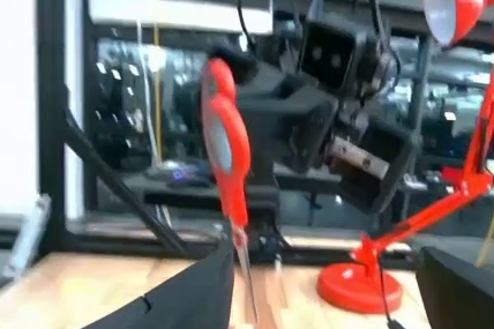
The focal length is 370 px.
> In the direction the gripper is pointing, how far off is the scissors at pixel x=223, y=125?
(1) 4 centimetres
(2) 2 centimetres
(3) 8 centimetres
3
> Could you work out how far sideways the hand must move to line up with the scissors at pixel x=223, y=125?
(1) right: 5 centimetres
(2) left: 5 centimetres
2
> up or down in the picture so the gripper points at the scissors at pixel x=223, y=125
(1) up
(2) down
1
